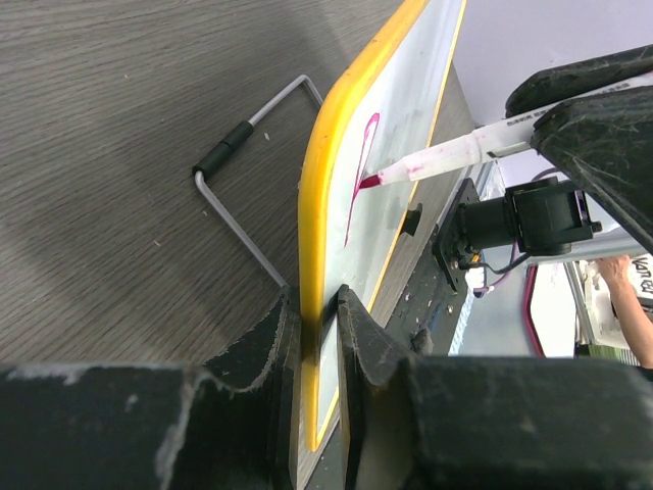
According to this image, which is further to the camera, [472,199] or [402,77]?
[472,199]

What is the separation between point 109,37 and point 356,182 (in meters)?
0.165

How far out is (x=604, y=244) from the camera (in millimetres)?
716

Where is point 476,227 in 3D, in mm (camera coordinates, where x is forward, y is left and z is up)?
(502, -188, 25)

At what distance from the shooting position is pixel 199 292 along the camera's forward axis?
21.1cm

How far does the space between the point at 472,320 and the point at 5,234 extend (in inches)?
19.63

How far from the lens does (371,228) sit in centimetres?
17.3

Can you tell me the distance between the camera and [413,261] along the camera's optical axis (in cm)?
41.9

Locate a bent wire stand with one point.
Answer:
[245,133]

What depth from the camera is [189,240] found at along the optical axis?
212 millimetres

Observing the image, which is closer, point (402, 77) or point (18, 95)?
point (402, 77)

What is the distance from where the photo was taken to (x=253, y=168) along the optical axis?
0.848 ft

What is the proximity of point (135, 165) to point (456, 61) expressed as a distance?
25.59 inches

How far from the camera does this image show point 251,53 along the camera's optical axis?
27.6cm

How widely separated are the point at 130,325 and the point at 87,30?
141mm

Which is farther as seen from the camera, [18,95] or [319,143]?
[18,95]

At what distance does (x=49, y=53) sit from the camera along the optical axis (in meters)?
0.173

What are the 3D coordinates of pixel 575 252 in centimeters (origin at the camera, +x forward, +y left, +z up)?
(74.8, -46.8, -1.0)
